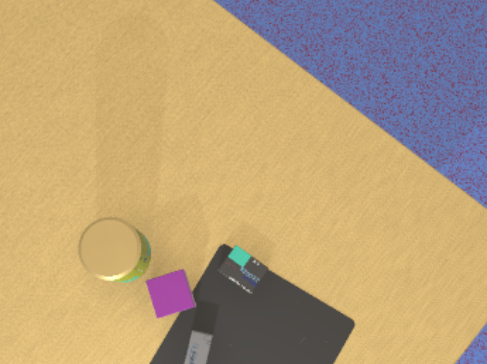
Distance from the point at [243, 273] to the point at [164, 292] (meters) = 0.107
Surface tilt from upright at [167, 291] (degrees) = 90
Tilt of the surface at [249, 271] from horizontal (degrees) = 0
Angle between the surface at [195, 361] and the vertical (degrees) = 90
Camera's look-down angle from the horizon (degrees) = 79
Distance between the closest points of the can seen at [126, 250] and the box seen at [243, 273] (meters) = 0.089
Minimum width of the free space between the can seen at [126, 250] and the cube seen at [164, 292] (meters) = 0.014
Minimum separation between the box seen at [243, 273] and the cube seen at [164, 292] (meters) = 0.041
